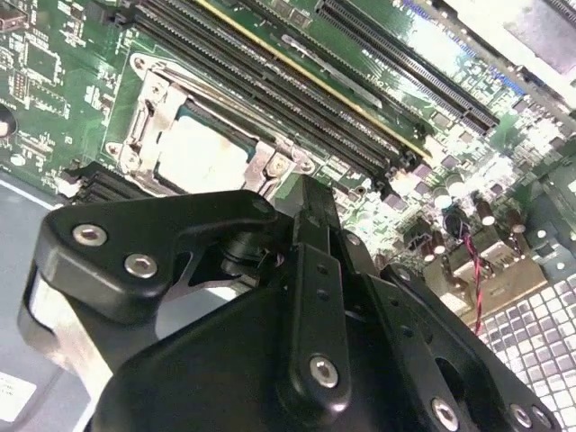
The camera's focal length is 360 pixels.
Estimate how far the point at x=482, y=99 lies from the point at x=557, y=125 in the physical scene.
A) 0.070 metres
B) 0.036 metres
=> B)
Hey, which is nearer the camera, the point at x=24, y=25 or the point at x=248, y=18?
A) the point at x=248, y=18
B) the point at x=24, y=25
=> A)
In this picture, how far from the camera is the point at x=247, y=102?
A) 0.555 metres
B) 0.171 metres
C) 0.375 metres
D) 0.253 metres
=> B)
